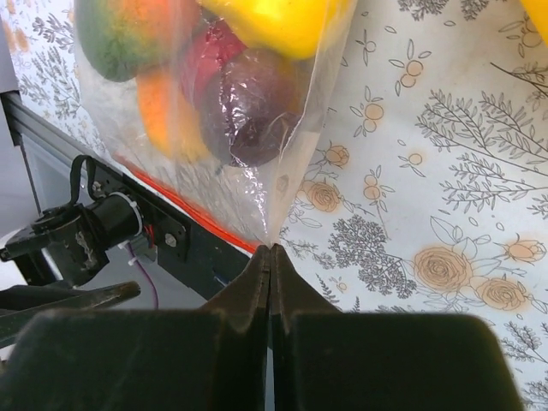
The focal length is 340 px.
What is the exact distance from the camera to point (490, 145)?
20.2 cm

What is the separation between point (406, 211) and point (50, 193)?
2.074 feet

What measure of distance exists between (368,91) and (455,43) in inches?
2.22

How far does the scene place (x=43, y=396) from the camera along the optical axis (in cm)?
2.9

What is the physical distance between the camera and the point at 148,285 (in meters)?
0.544

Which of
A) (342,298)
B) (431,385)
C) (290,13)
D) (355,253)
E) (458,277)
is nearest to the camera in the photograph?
(431,385)

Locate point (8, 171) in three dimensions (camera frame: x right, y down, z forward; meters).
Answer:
(-0.484, -0.069, 0.607)

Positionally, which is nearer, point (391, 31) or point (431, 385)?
point (431, 385)

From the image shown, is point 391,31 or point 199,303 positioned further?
point 199,303

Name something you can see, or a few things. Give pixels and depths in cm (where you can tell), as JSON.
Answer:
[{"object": "fake food", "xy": [255, 101], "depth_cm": 18.7}, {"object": "orange-red zip strip", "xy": [202, 217]}, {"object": "zip-top bag", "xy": [287, 167], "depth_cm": 18.7}]

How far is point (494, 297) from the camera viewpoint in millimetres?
240

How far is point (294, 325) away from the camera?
0.037m

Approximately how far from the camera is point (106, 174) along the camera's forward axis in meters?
0.458

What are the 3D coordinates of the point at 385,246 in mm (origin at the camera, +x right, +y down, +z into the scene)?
(90, 30, 272)

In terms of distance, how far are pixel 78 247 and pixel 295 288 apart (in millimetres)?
357

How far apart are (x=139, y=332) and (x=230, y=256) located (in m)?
0.366

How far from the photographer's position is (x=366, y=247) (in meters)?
0.282

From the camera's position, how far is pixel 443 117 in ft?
0.688
